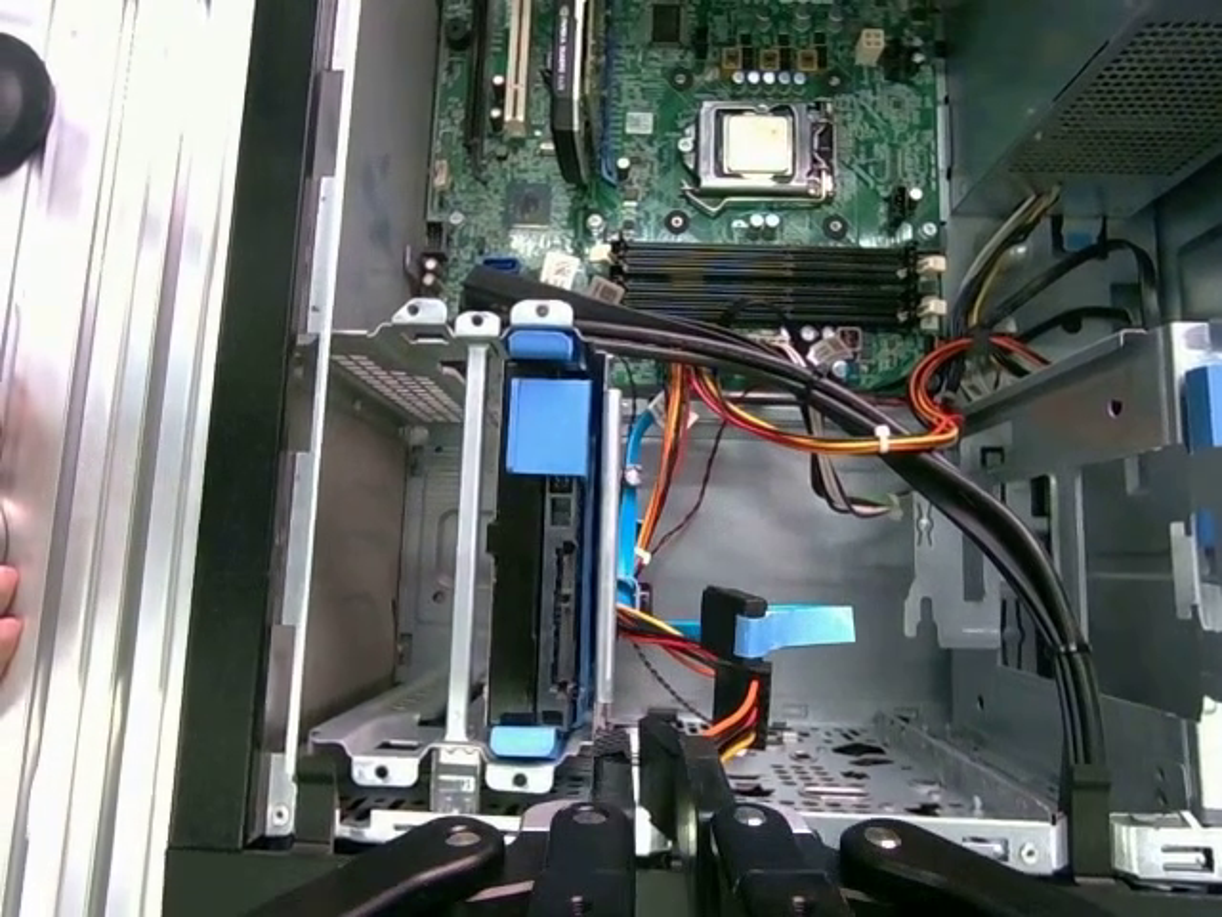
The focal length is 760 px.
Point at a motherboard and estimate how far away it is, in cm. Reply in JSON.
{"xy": [684, 157], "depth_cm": 36.3}
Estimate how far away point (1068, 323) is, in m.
0.36
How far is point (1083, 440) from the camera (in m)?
0.24
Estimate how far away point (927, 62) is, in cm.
36.9
